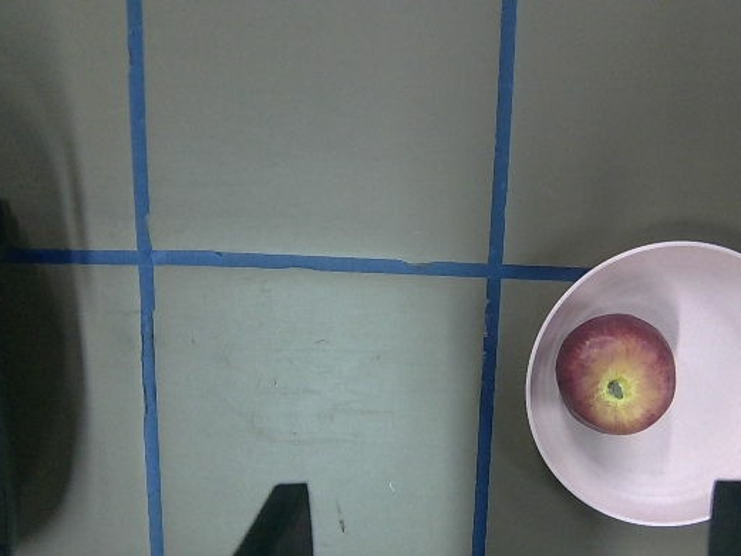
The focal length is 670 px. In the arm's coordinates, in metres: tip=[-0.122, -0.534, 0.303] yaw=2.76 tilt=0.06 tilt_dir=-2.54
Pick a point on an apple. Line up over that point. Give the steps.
Apple: at (615, 361)
Going straight down, the gripper lands at: (474, 324)
Offset right in the image ≈ 0.082 m
Offset up in the image ≈ -0.014 m
Image right, in the arm's axes = (cos(yaw), sin(yaw)) = (cos(2.76), sin(2.76)) = (-0.928, 0.372)
Image up, in the arm's axes = (-sin(yaw), cos(yaw)) = (-0.372, -0.928)
Move = offset right * image right + offset up * image up = 0.082 * (-0.928, 0.372) + (-0.014) * (-0.372, -0.928) = (-0.071, 0.043) m
Goal = tip + move = (-0.122, -0.534) + (-0.071, 0.043) = (-0.193, -0.491) m
Distance to move = sqrt((-0.071)^2 + 0.043^2) = 0.083 m
Lined up before moving (within 0.02 m)? 0.083 >= 0.02, so no
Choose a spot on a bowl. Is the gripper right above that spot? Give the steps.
Bowl: at (736, 327)
Going straight down, the gripper lands at: (474, 324)
Offset right in the image ≈ 0.181 m
Offset up in the image ≈ -0.004 m
Image right, in the arm's axes = (cos(yaw), sin(yaw)) = (cos(2.76), sin(2.76)) = (-0.928, 0.372)
Image up, in the arm's axes = (-sin(yaw), cos(yaw)) = (-0.372, -0.928)
Move = offset right * image right + offset up * image up = 0.181 * (-0.928, 0.372) + (-0.004) * (-0.372, -0.928) = (-0.166, 0.071) m
Goal = tip + move = (-0.122, -0.534) + (-0.166, 0.071) = (-0.288, -0.463) m
Distance to move = sqrt((-0.166)^2 + 0.071^2) = 0.181 m
Lined up (within 0.02 m)? 0.181 >= 0.02, so no
